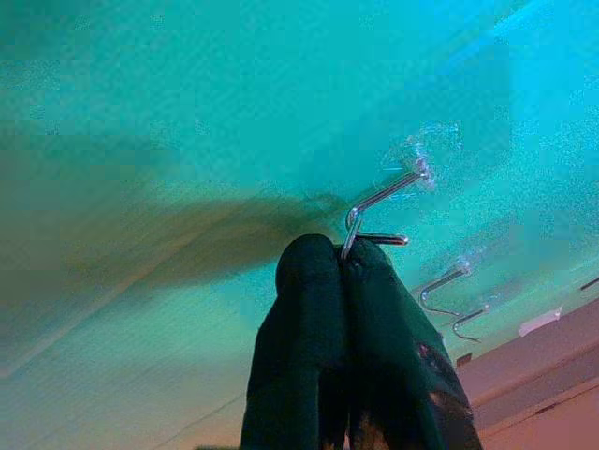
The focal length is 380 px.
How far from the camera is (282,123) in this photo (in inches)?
3.02

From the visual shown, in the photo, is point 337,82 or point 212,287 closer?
point 337,82

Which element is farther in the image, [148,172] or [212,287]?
[212,287]

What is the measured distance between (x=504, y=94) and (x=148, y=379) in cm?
15.8

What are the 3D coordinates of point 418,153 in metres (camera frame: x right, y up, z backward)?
(0.029, 0.018, -0.095)

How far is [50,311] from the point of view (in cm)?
9.7

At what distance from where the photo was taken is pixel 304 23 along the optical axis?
64 millimetres

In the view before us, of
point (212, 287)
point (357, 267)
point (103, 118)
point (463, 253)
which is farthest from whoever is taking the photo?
point (463, 253)

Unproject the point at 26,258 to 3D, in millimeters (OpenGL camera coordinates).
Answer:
(-58, -7, -80)

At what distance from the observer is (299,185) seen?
90 millimetres

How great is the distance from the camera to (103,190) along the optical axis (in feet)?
0.24

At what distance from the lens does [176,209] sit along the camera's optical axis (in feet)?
0.27

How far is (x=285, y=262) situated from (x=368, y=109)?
1.55 inches

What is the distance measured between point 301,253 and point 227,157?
28mm

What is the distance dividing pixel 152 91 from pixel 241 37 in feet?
0.06

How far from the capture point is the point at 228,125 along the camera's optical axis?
2.88 inches

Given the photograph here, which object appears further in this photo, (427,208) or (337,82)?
(427,208)

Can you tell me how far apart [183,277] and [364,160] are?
5.7 centimetres

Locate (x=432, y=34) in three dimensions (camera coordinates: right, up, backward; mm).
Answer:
(25, 36, -73)

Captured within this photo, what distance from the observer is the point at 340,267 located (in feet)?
0.30

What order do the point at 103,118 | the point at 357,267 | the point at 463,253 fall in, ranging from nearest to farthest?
the point at 103,118 → the point at 357,267 → the point at 463,253

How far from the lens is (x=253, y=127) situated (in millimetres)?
75

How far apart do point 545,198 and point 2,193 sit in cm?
16.2
